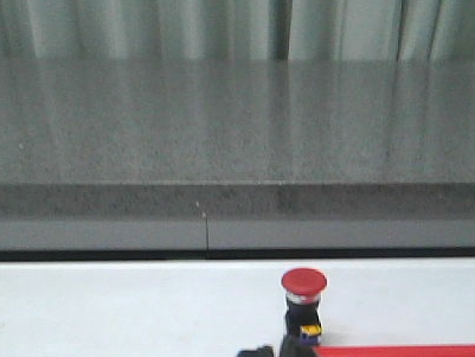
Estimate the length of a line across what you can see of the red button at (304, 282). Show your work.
Actual span ≈ 3.6 cm
Endpoints: (282, 282), (326, 282)
Span in the image = 326 - 282 = 44 px
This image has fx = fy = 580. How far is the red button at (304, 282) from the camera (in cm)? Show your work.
Distance from the camera = focal length · actual span / span in the image = 580 · 3.6 / 44 = 47.5 cm
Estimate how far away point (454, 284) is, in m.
0.622
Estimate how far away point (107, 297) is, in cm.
58.4
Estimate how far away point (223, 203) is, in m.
0.615
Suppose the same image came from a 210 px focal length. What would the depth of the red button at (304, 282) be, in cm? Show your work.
Distance from the camera = focal length · actual span / span in the image = 210 · 3.6 / 44 = 17.2 cm
